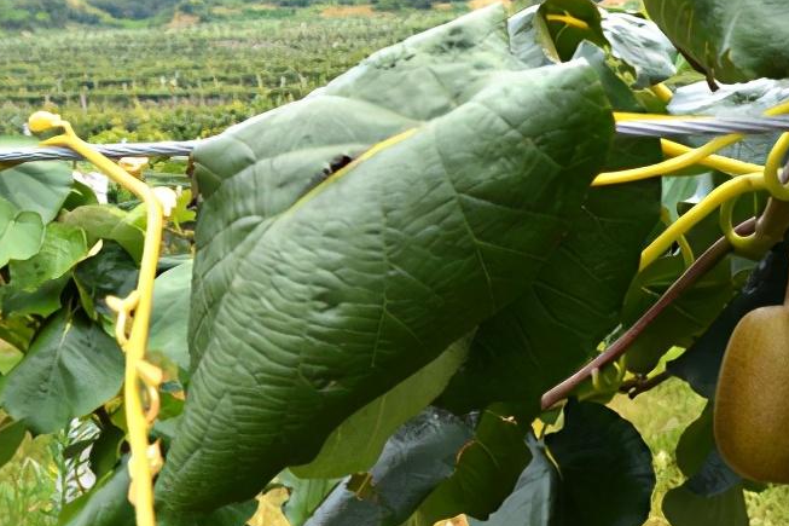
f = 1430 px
Please report the distance between the lens and the large green leaf at 371,238. Roughly is fine.
about 0.38 metres
